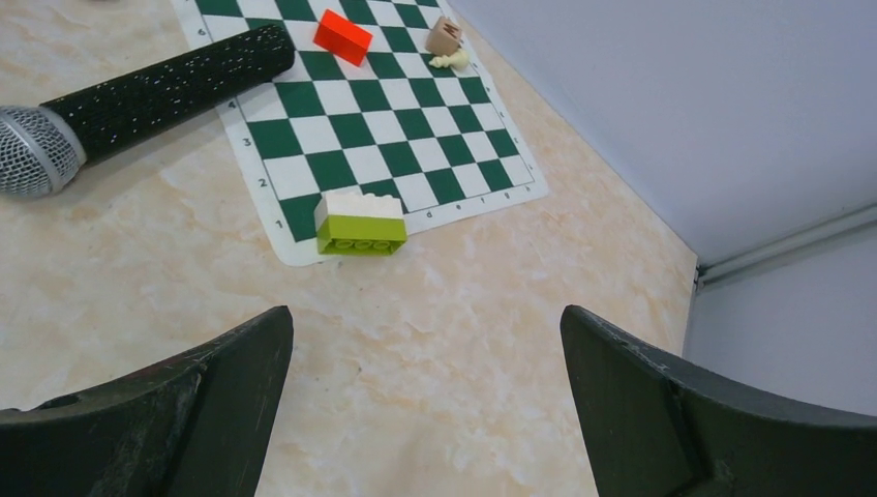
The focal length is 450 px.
what sideways move puts the gripper in line with the microphone? Roughly is fine.
Answer:
8 inches left
how far ahead of the gripper tips is the microphone along its axis
Roughly is fine.
Answer:
5 inches
